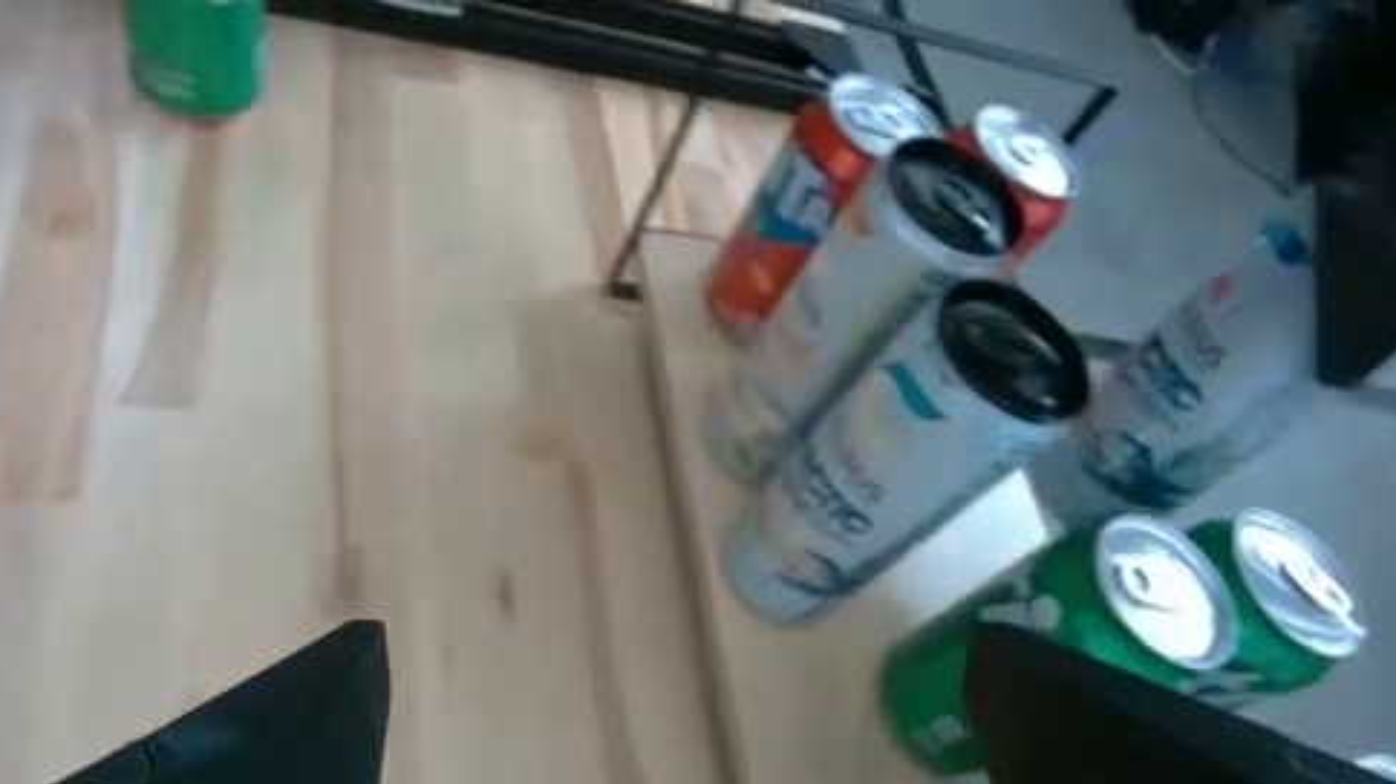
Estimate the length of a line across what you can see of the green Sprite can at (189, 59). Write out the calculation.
Actual size ≈ 6.1 cm
Edge pixels: (131, 59), (261, 59)
Apparent size = 261 - 131 = 130 px
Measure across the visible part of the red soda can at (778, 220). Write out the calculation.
Actual size ≈ 12.6 cm
Edge pixels: (706, 299), (902, 88)
Apparent size = √((902 - 706)² + (299 - 88)²) = 288 px
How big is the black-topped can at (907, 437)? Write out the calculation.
Actual size ≈ 15.5 cm
Edge pixels: (728, 576), (1057, 322)
Apparent size = √((1057 - 728)² + (576 - 322)²) = 416 px
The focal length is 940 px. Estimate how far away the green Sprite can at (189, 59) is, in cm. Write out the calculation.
Depth = focal length × actual size / apparent size = 940 × 6.1 / 130 = 44.1 cm
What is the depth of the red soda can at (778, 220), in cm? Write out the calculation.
Depth = focal length × actual size / apparent size = 940 × 12.6 / 288 = 41.1 cm
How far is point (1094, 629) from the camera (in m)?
0.294
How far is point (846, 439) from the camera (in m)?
0.311
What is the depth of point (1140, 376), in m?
0.333
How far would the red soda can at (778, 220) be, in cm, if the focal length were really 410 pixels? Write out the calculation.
Depth = focal length × actual size / apparent size = 410 × 12.6 / 288 = 17.9 cm
